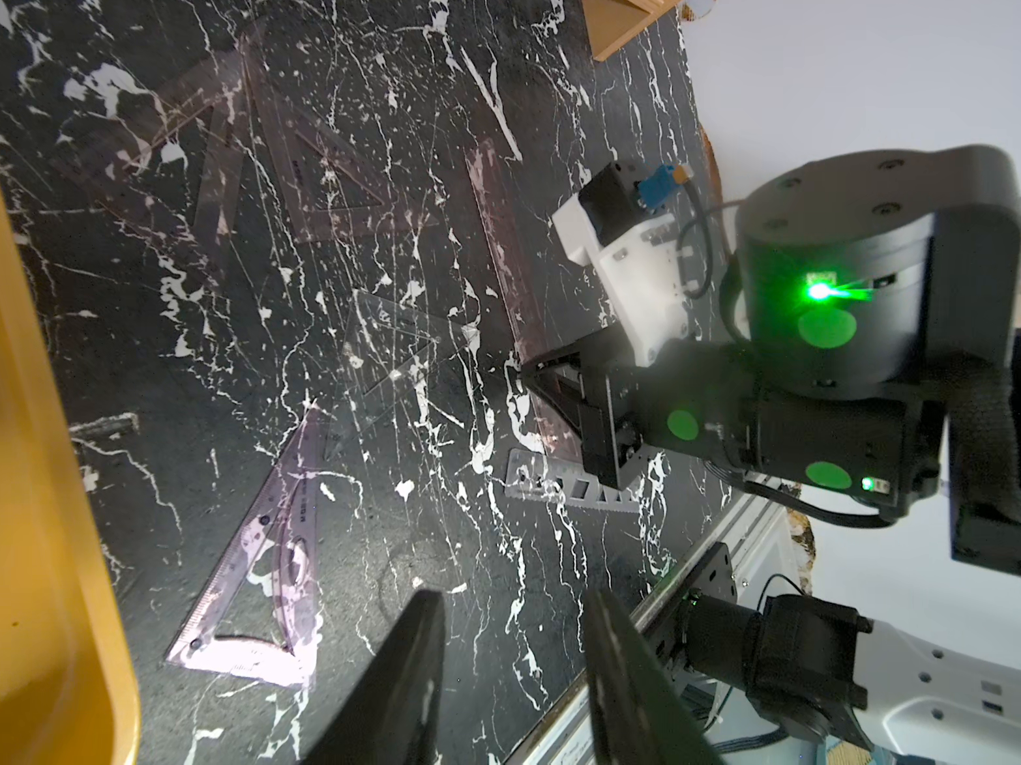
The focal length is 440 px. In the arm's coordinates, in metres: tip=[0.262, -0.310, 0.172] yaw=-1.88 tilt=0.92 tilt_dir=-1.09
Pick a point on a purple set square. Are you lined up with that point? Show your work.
Purple set square: at (260, 564)
Spot straight below the gripper: (295, 511)
Offset right in the image ≈ -0.013 m
Offset up in the image ≈ -0.021 m
Image right, in the arm's axes = (cos(yaw), sin(yaw)) = (cos(-1.88), sin(-1.88)) = (-0.304, -0.953)
Image up, in the arm's axes = (-sin(yaw), cos(yaw)) = (0.953, -0.304)
Move = offset right * image right + offset up * image up = -0.013 * (-0.304, -0.953) + (-0.021) * (0.953, -0.304) = (-0.016, 0.019) m
Target = tip + move = (0.262, -0.310) + (-0.016, 0.019) = (0.246, -0.291) m
Distance to move = sqrt((-0.016)^2 + 0.019^2) = 0.025 m
Lined up (within 0.02 m)? 0.025 >= 0.02, so no
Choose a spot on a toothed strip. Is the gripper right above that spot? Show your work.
Toothed strip: at (558, 485)
Spot straight below the gripper: (295, 511)
Offset right in the image ≈ 0.183 m
Offset up in the image ≈ -0.005 m, after correcting for the viewing angle (in raw pixels, the point is above the landing spot)
Image right, in the arm's axes = (cos(yaw), sin(yaw)) = (cos(-1.88), sin(-1.88)) = (-0.304, -0.953)
Image up, in the arm's axes = (-sin(yaw), cos(yaw)) = (0.953, -0.304)
Move = offset right * image right + offset up * image up = 0.183 * (-0.304, -0.953) + (-0.005) * (0.953, -0.304) = (-0.060, -0.173) m
Target = tip + move = (0.262, -0.310) + (-0.060, -0.173) = (0.202, -0.483) m
Distance to move = sqrt((-0.060)^2 + (-0.173)^2) = 0.183 m
Lined up (within 0.02 m)? 0.183 >= 0.02, so no
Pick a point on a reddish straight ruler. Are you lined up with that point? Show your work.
Reddish straight ruler: at (504, 241)
Spot straight below the gripper: (295, 511)
Offset right in the image ≈ 0.131 m
Offset up in the image ≈ 0.162 m
Image right, in the arm's axes = (cos(yaw), sin(yaw)) = (cos(-1.88), sin(-1.88)) = (-0.304, -0.953)
Image up, in the arm's axes = (-sin(yaw), cos(yaw)) = (0.953, -0.304)
Move = offset right * image right + offset up * image up = 0.131 * (-0.304, -0.953) + 0.162 * (0.953, -0.304) = (0.115, -0.174) m
Target = tip + move = (0.262, -0.310) + (0.115, -0.174) = (0.377, -0.484) m
Distance to move = sqrt(0.115^2 + (-0.174)^2) = 0.209 m
Lined up (within 0.02 m)? 0.209 >= 0.02, so no
